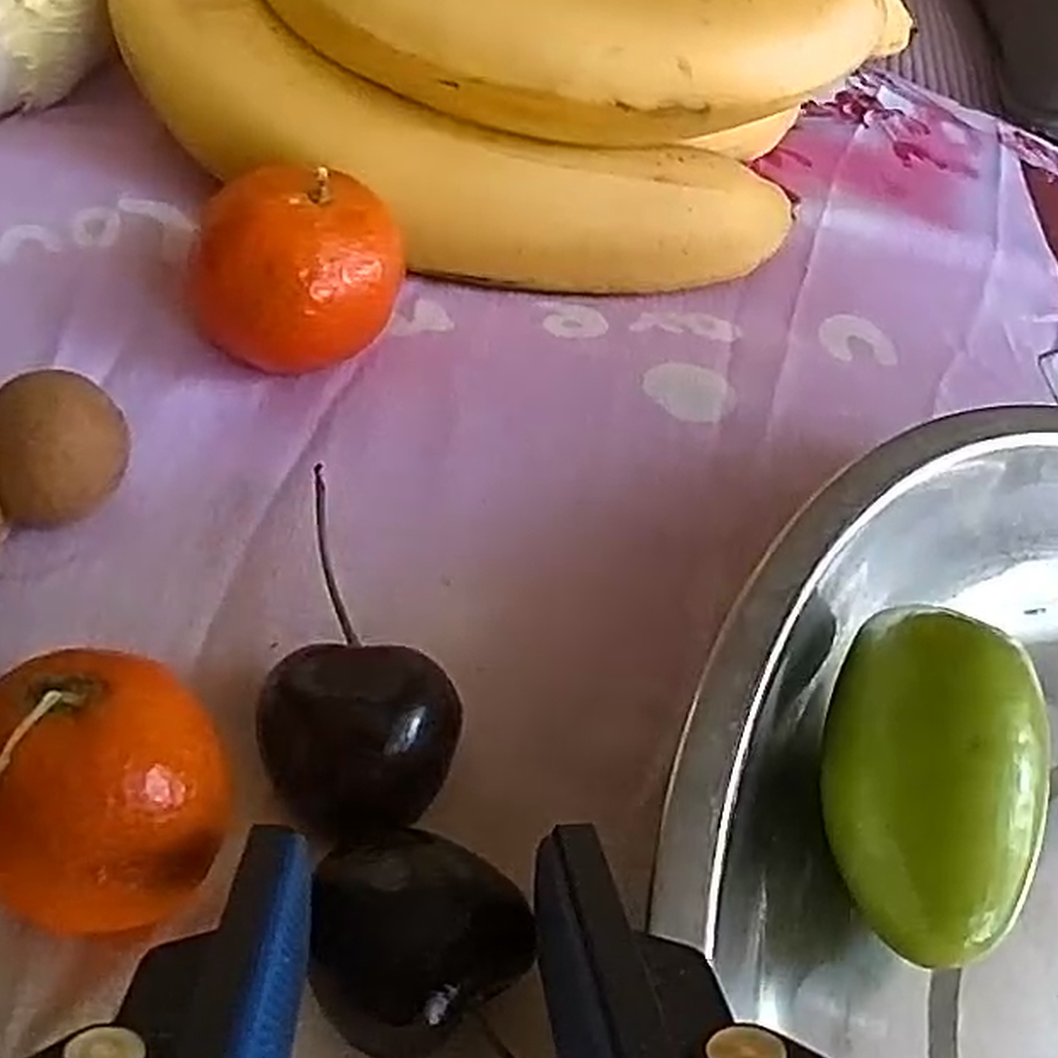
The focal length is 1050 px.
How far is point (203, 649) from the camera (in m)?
0.158
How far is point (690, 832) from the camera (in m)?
0.120
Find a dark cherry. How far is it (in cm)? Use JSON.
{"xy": [414, 929], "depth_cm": 12.1}
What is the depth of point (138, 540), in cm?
16.7
